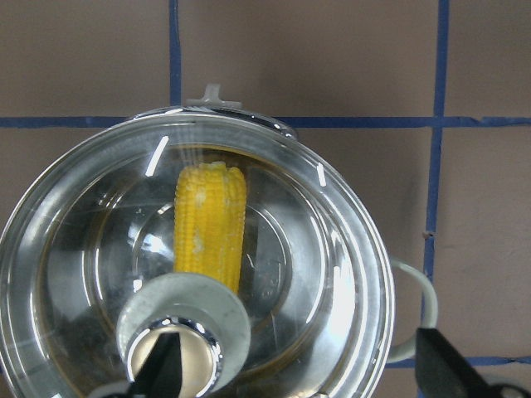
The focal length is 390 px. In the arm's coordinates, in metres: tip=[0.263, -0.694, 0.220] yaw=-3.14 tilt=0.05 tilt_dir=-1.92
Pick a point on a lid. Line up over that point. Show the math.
Lid: at (332, 274)
Going straight down, the gripper lands at: (278, 252)
Offset right in the image ≈ 0.038 m
Offset up in the image ≈ -0.008 m
Image right, in the arm's axes = (cos(yaw), sin(yaw)) = (cos(-3.14), sin(-3.14)) = (-1.000, -0.002)
Image up, in the arm's axes = (-sin(yaw), cos(yaw)) = (0.002, -1.000)
Move = offset right * image right + offset up * image up = 0.038 * (-1.000, -0.002) + (-0.008) * (0.002, -1.000) = (-0.038, 0.008) m
New position = tip + move = (0.263, -0.694) + (-0.038, 0.008) = (0.225, -0.686) m
Length of the move = sqrt((-0.038)^2 + 0.008^2) = 0.039 m
Lined up already (within 0.02 m)? 0.039 >= 0.02, so no
